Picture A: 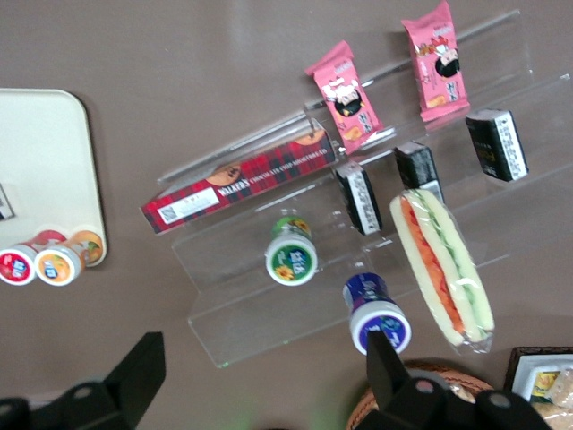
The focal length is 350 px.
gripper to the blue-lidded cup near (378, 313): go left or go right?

right

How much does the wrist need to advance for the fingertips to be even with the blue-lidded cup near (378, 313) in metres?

about 0.157 m

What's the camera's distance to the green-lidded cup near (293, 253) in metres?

about 0.365 m

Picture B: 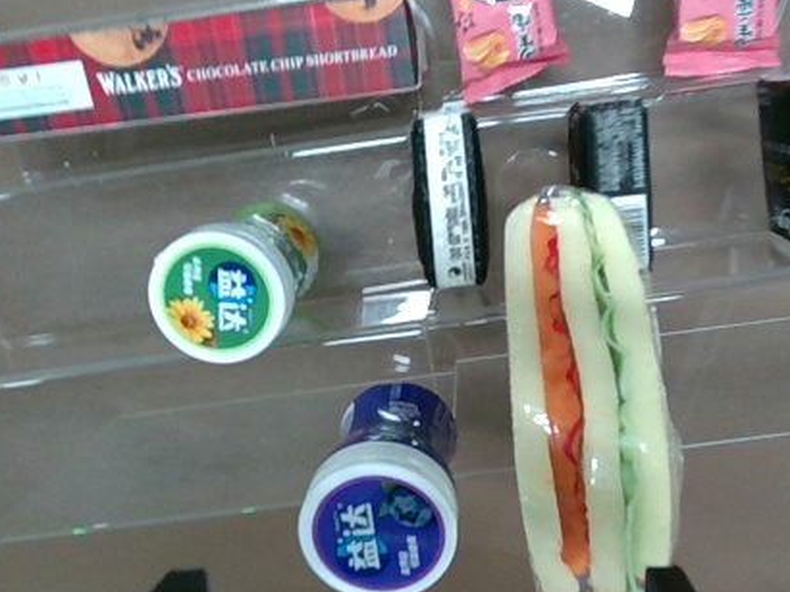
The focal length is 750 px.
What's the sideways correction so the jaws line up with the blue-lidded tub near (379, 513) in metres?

left by 0.025 m

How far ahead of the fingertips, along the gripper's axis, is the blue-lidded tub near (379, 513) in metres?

about 0.092 m

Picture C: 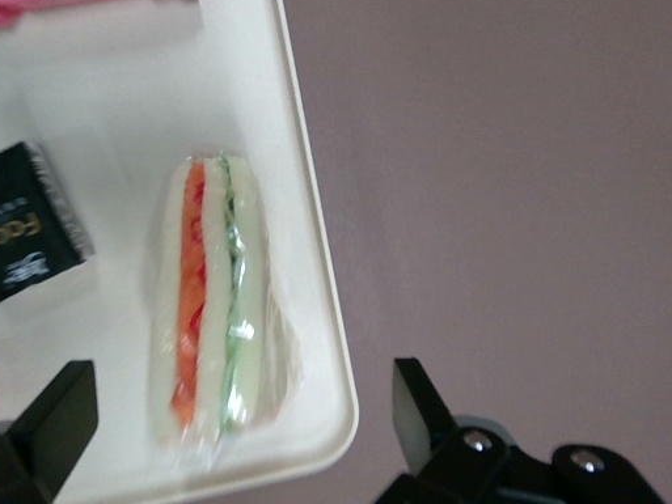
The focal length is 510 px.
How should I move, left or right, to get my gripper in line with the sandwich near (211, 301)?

left

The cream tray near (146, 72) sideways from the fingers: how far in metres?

left by 0.069 m

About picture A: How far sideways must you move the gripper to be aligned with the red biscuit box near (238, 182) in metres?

left by 0.052 m

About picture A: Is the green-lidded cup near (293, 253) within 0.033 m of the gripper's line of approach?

yes

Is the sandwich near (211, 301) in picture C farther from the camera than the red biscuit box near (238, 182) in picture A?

no

